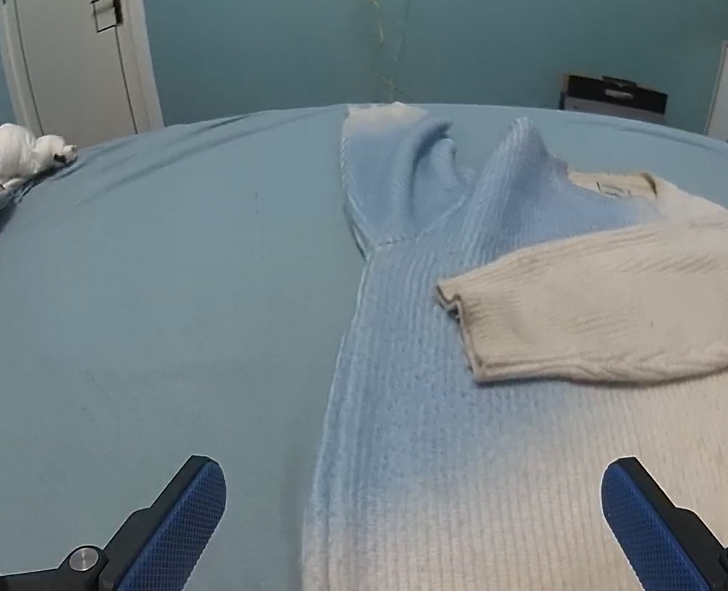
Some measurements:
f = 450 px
Q1. farther from camera: the knit sweater at 481,464 or point 712,94? Use a full sentence.
A1. Out of the knit sweater at 481,464 and point 712,94, the one further from the camera is point 712,94.

Q2. Estimate how far from the lens the bed sheet at 115,333 is. Use a full sentence.
A2. The bed sheet at 115,333 is at a depth of 38.0 centimetres.

Q3. the depth at the blue sleeve at 401,172? Use a full sentence.
A3. The blue sleeve at 401,172 sits 51.1 centimetres from the camera.

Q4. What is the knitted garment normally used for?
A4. It is worn on the upper body to keep warm.

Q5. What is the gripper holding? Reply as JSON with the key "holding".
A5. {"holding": null}

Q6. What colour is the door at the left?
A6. White

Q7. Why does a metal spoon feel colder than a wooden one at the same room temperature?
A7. Metal conducts heat away from your hand faster than wood does.

